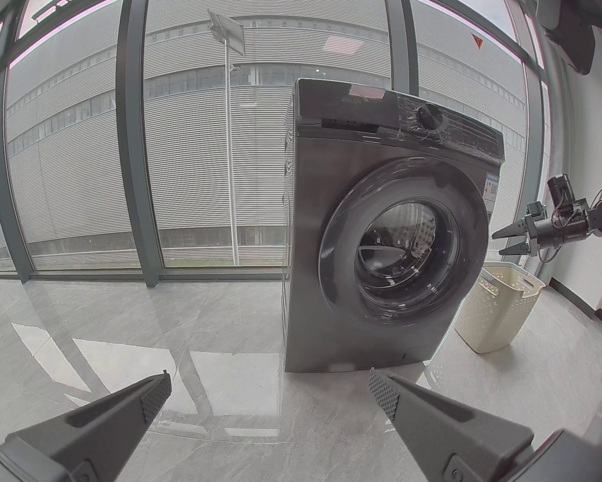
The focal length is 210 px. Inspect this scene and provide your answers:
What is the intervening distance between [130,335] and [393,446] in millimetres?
1100

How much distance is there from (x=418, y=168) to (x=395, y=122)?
0.117 meters

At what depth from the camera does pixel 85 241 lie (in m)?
1.036

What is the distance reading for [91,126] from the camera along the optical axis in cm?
81.6

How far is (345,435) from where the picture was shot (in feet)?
1.500

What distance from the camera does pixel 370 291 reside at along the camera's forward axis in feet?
1.891

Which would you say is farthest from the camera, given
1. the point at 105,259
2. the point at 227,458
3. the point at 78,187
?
the point at 105,259

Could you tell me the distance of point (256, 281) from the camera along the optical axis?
125.8 centimetres

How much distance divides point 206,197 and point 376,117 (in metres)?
1.005

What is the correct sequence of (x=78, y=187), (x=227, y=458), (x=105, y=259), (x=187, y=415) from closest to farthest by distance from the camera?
(x=227, y=458), (x=187, y=415), (x=78, y=187), (x=105, y=259)

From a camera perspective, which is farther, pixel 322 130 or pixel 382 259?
pixel 382 259

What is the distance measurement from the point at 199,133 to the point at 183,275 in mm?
850

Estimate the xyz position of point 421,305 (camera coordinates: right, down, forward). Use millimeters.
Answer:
(381, 190, 607)

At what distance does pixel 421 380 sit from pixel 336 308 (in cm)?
50.1

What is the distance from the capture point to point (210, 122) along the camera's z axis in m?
1.002

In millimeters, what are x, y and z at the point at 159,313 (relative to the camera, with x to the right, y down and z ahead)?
(-705, 356, 871)

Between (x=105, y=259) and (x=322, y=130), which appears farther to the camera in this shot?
(x=105, y=259)

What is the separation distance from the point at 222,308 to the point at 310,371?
55.3cm

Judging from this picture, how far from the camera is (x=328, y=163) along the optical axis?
0.434 m

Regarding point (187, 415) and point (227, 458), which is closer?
point (227, 458)

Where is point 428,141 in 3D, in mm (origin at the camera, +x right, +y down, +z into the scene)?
(289, -226, 431)

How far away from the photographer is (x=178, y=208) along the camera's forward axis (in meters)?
1.122

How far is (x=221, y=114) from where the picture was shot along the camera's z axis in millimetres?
998
